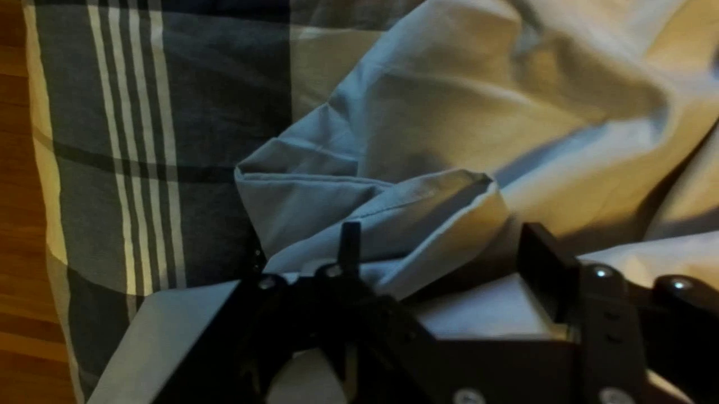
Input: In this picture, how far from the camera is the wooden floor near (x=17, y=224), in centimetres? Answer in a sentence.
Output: Seen from the camera, the wooden floor near (x=17, y=224) lies at a depth of 102.5 cm.
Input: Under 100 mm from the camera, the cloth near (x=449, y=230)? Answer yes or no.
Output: No
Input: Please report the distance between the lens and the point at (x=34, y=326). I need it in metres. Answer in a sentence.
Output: The z-distance from the camera to the point at (x=34, y=326) is 1.118 m.
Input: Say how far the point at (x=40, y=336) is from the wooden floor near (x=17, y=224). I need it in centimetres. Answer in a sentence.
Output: The actual distance between the point at (x=40, y=336) and the wooden floor near (x=17, y=224) is close to 32.8 cm.
